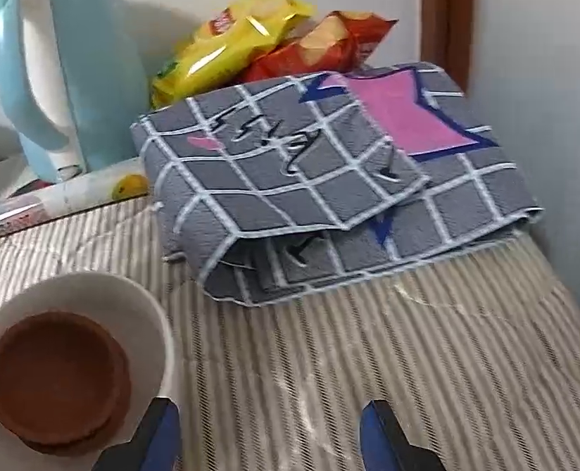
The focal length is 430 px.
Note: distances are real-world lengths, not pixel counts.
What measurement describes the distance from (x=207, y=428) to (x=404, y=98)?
27.6cm

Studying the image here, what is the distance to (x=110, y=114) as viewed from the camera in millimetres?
360

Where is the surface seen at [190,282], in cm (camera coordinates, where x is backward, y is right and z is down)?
(-28.1, -6.6, 3.1)

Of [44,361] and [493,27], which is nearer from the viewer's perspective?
[44,361]

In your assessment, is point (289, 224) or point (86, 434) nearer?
point (86, 434)

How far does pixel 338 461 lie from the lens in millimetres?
186

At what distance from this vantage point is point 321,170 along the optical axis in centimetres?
30.3

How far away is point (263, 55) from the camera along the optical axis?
1.282ft

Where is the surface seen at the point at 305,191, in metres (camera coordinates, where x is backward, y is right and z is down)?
(-0.289, 0.010, -0.030)

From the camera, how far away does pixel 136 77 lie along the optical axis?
1.234 feet

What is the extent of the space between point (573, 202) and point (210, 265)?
0.365 m

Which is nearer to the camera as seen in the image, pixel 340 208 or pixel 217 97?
pixel 340 208

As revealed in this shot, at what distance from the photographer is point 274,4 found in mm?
378

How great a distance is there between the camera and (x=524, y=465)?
17.3 cm

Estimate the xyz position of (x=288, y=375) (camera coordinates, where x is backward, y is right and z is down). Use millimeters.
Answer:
(-224, -1, 75)

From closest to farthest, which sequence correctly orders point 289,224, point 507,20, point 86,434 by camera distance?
point 86,434 → point 289,224 → point 507,20

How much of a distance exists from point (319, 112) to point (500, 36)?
0.282m

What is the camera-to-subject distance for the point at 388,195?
11.21 inches

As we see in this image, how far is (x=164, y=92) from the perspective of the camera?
399 mm

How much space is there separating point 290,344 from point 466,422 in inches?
4.22

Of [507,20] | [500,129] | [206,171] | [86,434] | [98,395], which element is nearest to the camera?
[86,434]

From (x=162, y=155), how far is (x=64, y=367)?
15.3cm

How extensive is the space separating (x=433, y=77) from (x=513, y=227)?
0.499 feet
